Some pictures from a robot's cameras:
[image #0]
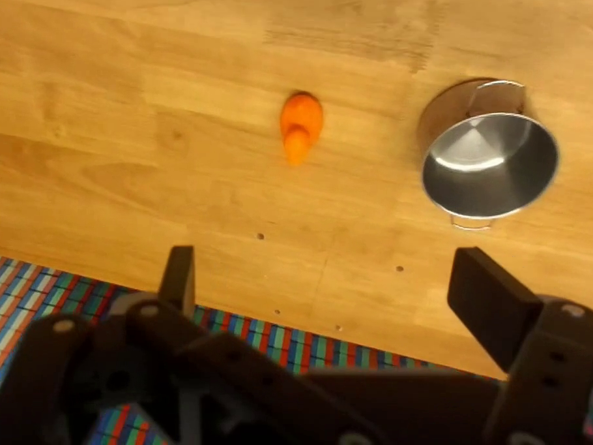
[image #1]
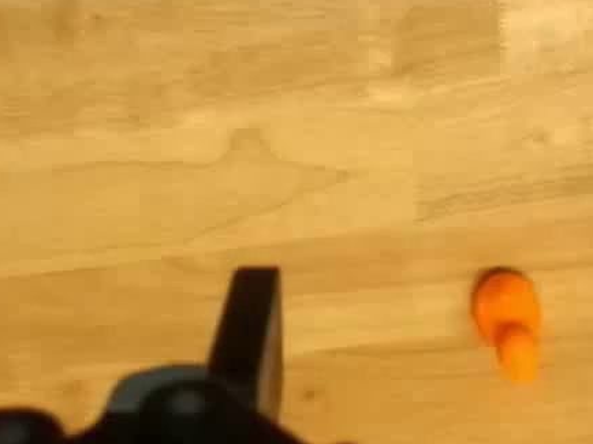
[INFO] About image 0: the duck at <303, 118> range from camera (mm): 420
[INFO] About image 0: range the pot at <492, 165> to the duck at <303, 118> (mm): 173
